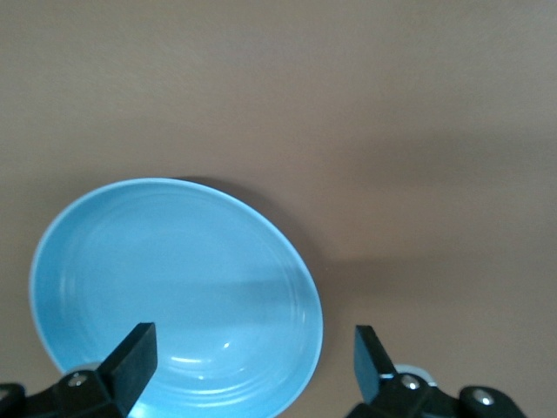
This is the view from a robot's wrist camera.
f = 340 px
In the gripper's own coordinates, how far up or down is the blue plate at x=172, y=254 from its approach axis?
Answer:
up 23 millimeters
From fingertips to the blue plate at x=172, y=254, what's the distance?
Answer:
92 millimeters
